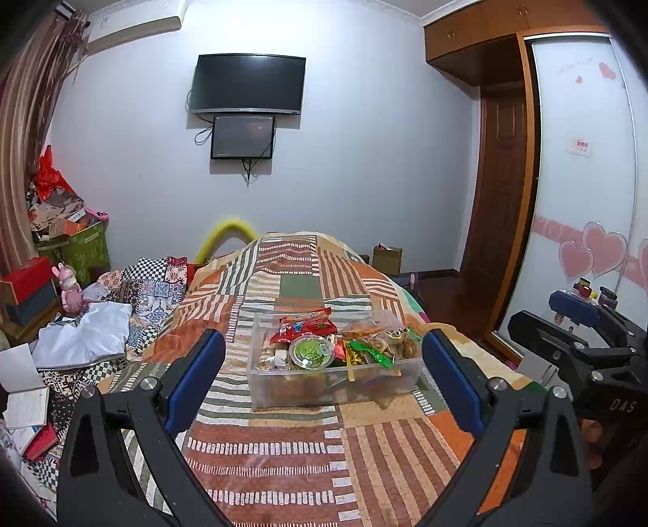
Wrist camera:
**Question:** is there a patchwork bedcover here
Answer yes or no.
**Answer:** yes

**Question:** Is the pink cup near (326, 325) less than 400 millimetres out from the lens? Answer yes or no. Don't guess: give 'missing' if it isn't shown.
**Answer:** missing

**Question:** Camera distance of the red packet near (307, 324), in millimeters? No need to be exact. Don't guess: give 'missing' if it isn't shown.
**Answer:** about 341 millimetres

